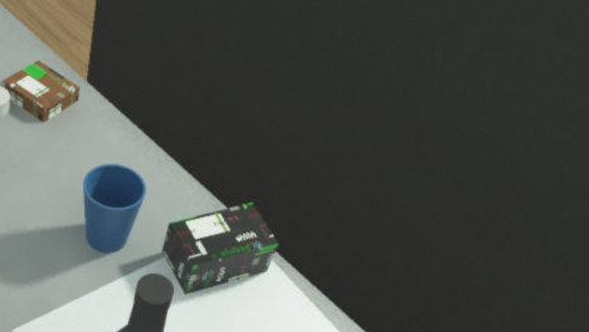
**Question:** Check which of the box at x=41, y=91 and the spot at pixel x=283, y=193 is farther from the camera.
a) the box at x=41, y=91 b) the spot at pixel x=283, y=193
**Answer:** b

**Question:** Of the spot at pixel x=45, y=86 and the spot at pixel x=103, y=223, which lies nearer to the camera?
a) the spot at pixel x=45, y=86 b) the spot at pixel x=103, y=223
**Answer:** b

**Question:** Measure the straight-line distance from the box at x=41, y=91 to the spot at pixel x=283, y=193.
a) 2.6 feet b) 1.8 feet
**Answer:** b

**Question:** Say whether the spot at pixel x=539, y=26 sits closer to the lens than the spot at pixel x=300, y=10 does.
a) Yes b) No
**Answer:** a

